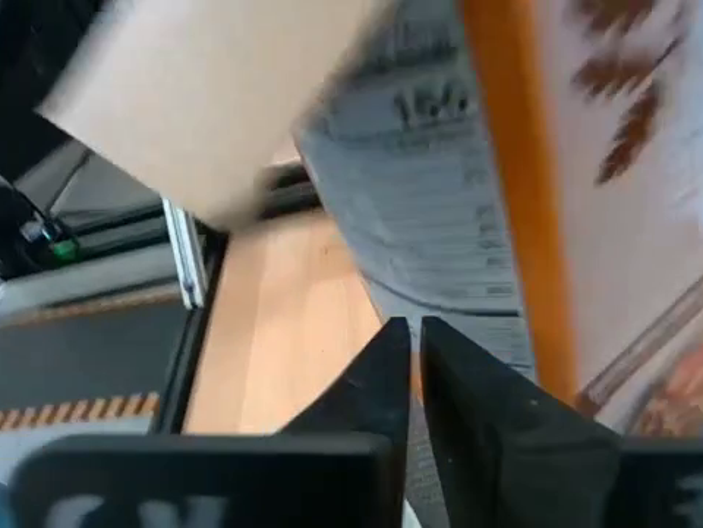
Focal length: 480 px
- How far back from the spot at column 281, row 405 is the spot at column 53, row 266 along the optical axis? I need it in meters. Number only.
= 0.23
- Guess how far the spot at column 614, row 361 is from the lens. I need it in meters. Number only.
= 0.12
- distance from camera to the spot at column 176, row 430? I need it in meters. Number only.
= 0.37
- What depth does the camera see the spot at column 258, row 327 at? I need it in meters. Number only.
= 0.42
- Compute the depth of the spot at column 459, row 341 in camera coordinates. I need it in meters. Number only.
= 0.09
